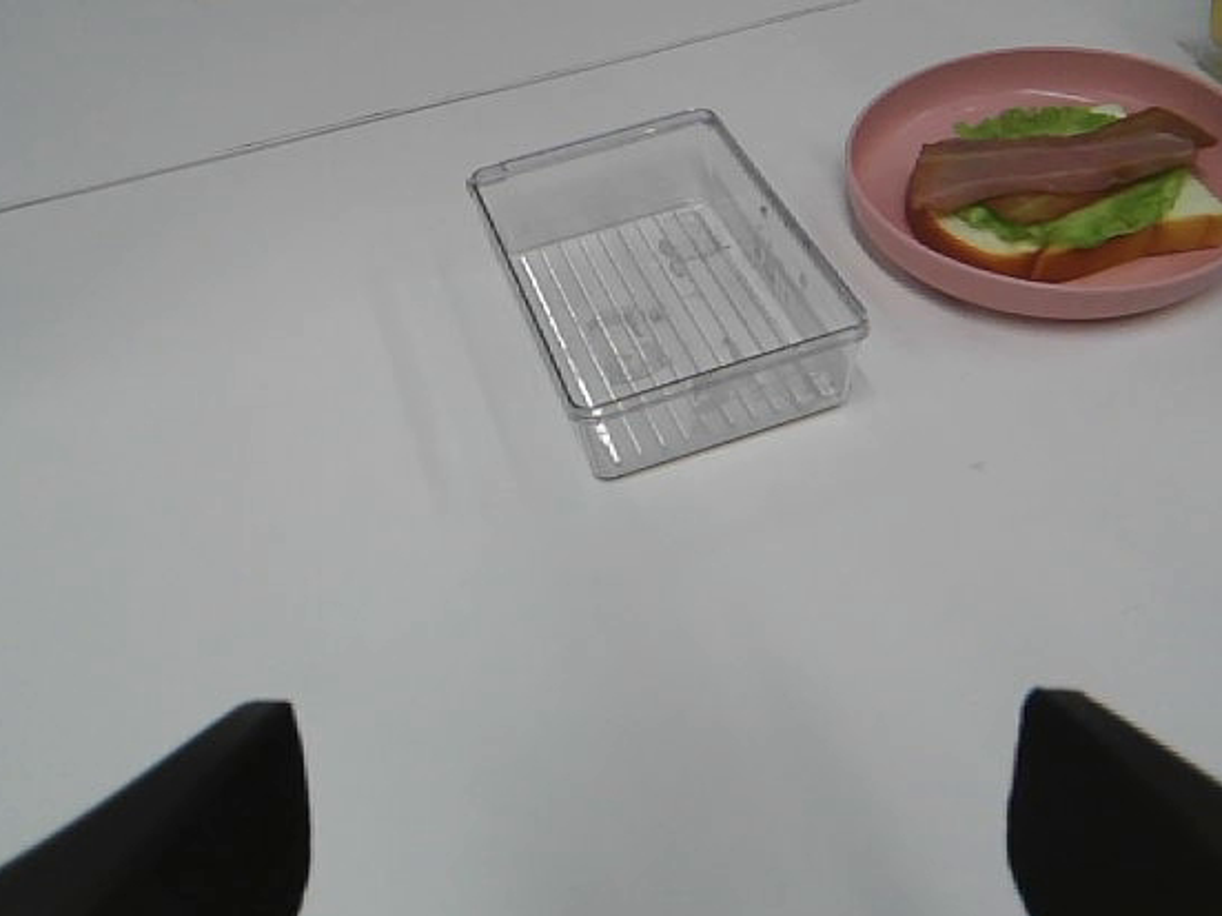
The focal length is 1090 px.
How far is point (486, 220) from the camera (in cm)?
53.3
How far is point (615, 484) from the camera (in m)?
0.475
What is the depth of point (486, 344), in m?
0.540
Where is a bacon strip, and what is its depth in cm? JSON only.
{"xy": [961, 171], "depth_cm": 54.6}
